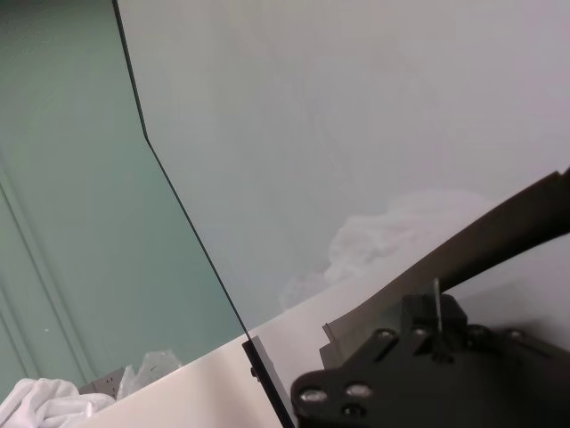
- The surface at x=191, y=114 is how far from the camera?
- 51.2 centimeters.
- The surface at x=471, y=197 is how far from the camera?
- 17.6 centimeters.
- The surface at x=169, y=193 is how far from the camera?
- 158.5 centimeters.
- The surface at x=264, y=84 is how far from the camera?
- 30.0 centimeters.
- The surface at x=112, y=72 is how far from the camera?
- 165.0 centimeters.
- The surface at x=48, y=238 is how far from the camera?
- 147.7 centimeters.
